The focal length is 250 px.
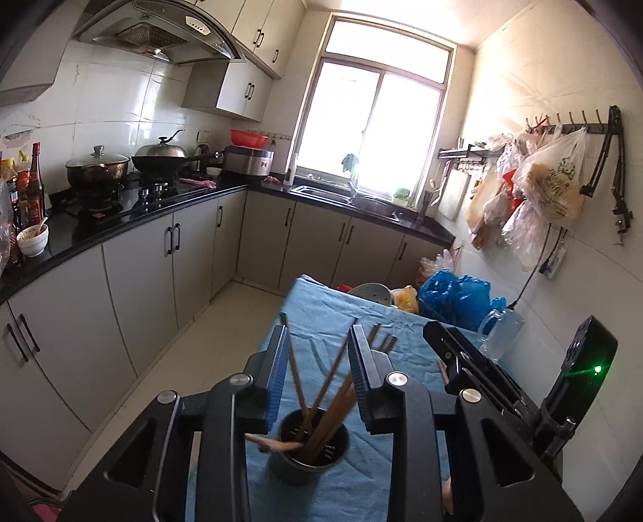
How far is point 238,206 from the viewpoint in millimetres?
1518

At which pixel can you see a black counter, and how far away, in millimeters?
(141, 209), 752 millimeters

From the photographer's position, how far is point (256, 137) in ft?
5.593

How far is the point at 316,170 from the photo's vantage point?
2075 mm

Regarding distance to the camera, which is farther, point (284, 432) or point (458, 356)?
point (284, 432)

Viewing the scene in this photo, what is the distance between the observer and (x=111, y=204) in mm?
690

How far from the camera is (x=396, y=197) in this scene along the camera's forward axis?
6.558ft

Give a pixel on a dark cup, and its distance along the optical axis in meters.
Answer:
[310, 446], 0.234 meters

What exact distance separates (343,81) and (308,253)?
1573mm

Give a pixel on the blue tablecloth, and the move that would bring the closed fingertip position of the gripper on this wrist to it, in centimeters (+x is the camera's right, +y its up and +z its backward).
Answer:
[330,321], offset (2.6, -9.3, -45.0)

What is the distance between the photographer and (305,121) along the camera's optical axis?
1890mm

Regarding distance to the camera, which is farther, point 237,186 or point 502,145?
point 237,186

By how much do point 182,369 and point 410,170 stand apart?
2190 mm

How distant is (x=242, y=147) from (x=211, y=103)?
1.267 feet

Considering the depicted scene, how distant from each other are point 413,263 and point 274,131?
157.2 centimetres

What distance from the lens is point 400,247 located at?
5.110 ft

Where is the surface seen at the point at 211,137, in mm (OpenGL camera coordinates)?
(-876, 1067, -1665)

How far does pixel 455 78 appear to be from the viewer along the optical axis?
4.635 feet

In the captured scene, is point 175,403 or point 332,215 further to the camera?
point 332,215

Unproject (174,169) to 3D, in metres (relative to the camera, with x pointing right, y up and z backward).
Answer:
(-0.710, 0.485, -0.986)
